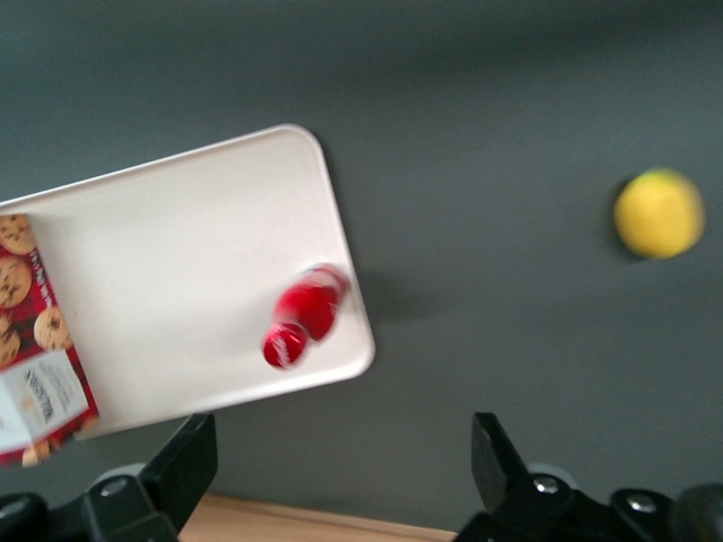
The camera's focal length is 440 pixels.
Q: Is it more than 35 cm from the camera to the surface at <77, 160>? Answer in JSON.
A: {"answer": true}
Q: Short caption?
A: Robot gripper above a tabletop with assorted items
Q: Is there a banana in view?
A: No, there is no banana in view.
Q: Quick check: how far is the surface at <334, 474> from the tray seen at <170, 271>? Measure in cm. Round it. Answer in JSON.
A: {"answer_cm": 29}
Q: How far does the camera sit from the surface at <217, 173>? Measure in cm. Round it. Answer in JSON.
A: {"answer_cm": 44}
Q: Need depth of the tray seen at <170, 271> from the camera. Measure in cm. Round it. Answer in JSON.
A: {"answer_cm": 45}
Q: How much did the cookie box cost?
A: I can't tell its price from the photo.
